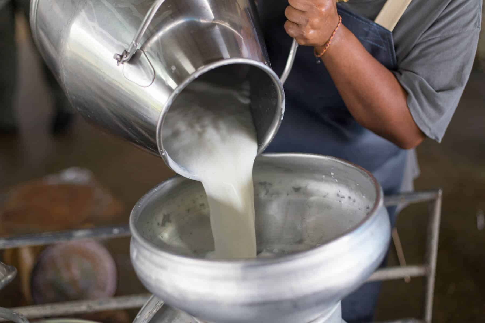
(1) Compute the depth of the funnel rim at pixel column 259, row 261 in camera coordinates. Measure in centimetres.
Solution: about 81.1 centimetres
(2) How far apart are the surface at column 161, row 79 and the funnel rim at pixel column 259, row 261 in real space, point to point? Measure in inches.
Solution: about 10.9 inches
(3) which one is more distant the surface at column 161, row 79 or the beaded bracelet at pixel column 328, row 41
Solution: the beaded bracelet at pixel column 328, row 41
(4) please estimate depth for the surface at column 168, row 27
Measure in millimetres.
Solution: about 943 millimetres
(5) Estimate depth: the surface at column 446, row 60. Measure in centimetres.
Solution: about 117.0 centimetres
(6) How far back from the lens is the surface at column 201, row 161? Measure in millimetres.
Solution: about 1082 millimetres
